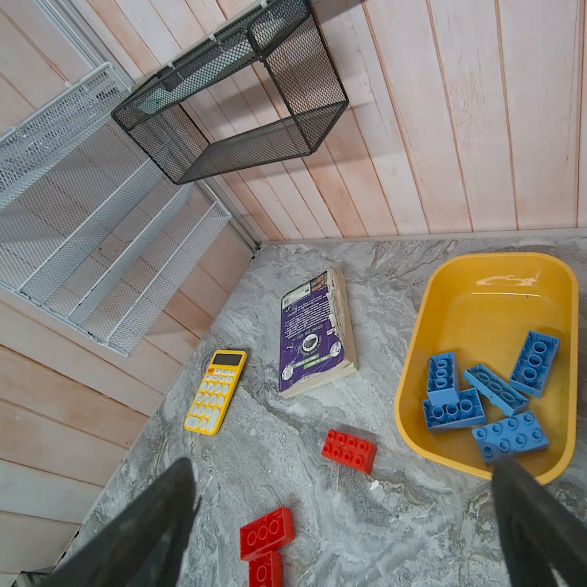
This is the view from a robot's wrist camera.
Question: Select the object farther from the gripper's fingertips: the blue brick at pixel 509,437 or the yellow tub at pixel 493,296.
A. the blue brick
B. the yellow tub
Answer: B

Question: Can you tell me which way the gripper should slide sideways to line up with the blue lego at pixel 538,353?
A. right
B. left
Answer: A

